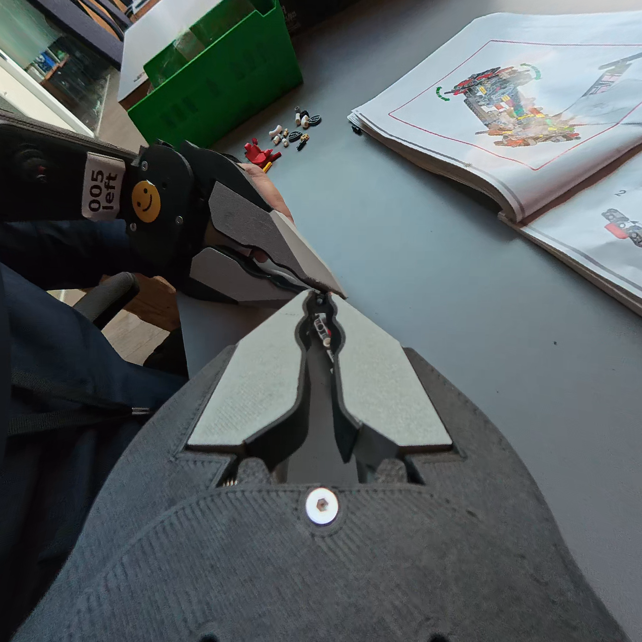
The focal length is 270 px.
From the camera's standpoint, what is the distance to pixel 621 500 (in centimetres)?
12.9

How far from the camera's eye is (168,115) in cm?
43.6

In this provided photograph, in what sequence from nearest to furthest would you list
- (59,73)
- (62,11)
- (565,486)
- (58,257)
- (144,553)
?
(144,553)
(565,486)
(58,257)
(62,11)
(59,73)

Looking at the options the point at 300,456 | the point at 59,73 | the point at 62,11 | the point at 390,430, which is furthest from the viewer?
the point at 59,73

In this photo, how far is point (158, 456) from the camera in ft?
0.20

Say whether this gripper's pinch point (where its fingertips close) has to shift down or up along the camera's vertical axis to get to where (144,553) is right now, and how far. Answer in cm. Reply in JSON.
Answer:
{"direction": "down", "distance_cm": 5.2}

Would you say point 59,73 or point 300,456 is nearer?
point 300,456

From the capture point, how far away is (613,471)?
13.4 cm

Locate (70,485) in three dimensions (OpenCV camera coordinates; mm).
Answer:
(-203, 133, 218)

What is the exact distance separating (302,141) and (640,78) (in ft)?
1.04

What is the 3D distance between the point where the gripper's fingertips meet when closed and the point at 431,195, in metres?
0.17

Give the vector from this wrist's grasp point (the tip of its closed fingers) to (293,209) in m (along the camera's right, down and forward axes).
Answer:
(-0.033, -0.120, 0.172)

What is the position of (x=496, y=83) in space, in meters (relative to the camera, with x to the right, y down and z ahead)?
(0.170, -0.230, 0.261)

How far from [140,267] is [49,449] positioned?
22.7cm

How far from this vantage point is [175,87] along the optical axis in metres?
0.41

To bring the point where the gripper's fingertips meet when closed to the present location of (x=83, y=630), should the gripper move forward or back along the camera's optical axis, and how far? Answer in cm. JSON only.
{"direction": "back", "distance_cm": 11.6}

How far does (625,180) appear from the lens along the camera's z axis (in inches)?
7.18

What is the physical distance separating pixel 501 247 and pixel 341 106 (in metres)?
0.32

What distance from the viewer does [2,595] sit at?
0.569 feet

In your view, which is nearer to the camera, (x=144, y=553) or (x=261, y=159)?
(x=144, y=553)

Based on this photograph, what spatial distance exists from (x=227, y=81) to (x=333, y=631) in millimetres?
587

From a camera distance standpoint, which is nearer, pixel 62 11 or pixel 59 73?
pixel 62 11

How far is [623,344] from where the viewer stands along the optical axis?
15.2cm

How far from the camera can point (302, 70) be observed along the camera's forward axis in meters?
0.47

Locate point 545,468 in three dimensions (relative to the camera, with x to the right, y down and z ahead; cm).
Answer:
(12.0, 7.9, 14.4)

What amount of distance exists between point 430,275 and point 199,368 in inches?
9.32

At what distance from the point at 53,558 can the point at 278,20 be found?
0.63m
